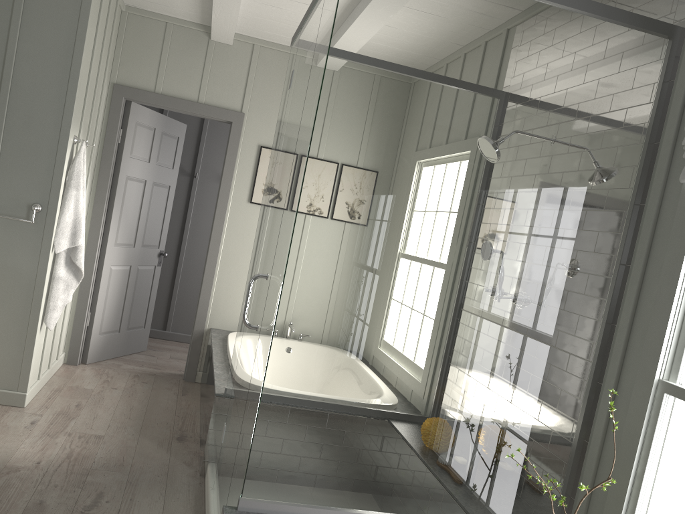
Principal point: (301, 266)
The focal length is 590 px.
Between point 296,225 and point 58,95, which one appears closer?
point 296,225

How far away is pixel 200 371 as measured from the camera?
15.8 feet

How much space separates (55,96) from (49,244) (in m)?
0.88

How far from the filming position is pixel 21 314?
3574 millimetres

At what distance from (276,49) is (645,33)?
3.09 metres

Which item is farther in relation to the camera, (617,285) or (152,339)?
(152,339)

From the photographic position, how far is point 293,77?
8.84 ft

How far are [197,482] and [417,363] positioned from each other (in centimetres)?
164

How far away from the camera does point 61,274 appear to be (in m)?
3.72

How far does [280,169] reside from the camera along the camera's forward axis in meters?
2.54

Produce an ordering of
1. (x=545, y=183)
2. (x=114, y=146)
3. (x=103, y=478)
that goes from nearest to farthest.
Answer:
(x=545, y=183)
(x=103, y=478)
(x=114, y=146)

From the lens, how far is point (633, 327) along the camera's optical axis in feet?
6.61

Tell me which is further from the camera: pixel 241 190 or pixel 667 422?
pixel 241 190

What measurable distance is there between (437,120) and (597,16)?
0.66 metres

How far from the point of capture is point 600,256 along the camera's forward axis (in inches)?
83.0

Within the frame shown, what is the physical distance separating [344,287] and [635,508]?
1157 mm

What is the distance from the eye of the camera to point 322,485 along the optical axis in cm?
203

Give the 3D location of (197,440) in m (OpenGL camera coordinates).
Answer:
(-0.65, -1.07, -3.66)

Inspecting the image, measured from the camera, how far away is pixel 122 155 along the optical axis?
4.59m

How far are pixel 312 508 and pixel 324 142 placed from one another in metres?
1.23

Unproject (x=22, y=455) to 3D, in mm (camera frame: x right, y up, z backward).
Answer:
(-1425, -966, -3021)

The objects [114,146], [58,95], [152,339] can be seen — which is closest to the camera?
[58,95]

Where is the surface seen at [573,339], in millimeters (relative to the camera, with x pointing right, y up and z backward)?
(979, -264, -2125)
